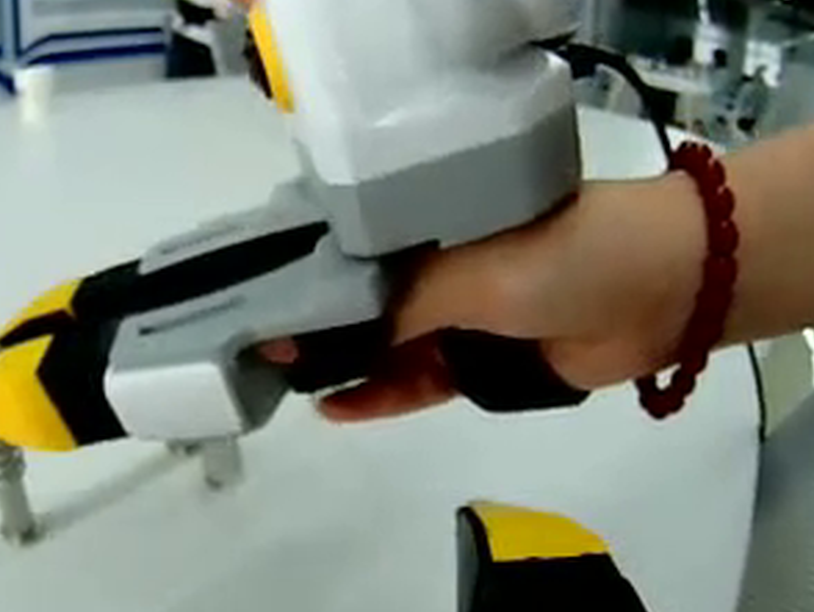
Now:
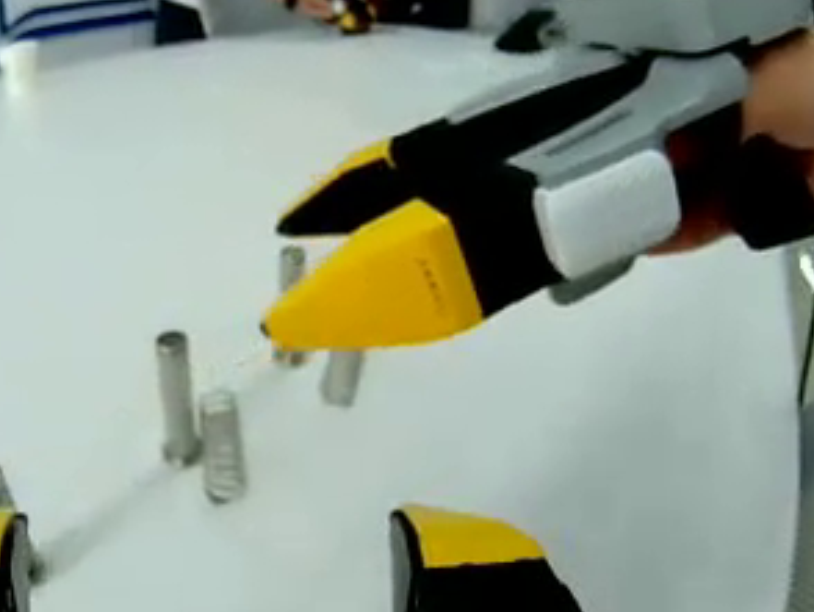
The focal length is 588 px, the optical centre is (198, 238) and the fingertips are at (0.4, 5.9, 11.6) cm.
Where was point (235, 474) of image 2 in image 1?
[232, 463]
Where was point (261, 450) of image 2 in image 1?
[255, 444]
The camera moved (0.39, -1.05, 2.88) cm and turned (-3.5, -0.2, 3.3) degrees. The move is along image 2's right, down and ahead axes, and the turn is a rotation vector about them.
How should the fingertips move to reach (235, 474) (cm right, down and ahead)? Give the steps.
Match in image 1: (232, 463)
Lens distortion: small
Corrected for the turn = (232, 463) rotated by (3.5, 0.2, -3.3) degrees = (245, 420)
Disparity in y = 420 − 474 = -54 px
Pixels from centre = 420 − 238 = 182 px
Depth = (focal length × move down − pixels from centre × move ahead) / disparity = (588 × (-1.05) − 182 × 2.88) / (-54) = (-617.4 − 524.16) / (-54) = -1141.56 / (-54) = 21.1 cm
Right of the camera ≈ 1.4 cm
Down from the camera ≈ 9.0 cm
Offset = (right, down, depth) − fingertips = (1.4, 9.0, 21.1) − (0.4, 5.9, 11.6) = (1.0, 3.1, 9.5) cm
Between the fingers? no
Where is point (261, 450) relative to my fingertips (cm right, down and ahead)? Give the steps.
Match in image 1: (255, 444)
Lens distortion: small
Corrected for the turn = (255, 444) rotated by (3.5, 0.2, -3.3) degrees = (266, 401)
Disparity in y = 401 − 450 = -49 px
Pixels from centre = 401 − 238 = 163 px
Depth = (focal length × move down − pixels from centre × move ahead) / disparity = (588 × (-1.05) − 163 × 2.88) / (-49) = (-617.4 − 469.44) / (-49) = -1086.84 / (-49) = 22.2 cm
Right of the camera ≈ 2.5 cm
Down from the camera ≈ 8.4 cm
Offset = (right, down, depth) − fingertips = (2.5, 8.4, 22.2) − (0.4, 5.9, 11.6) = (2.1, 2.5, 10.6) cm
Between the fingers? no
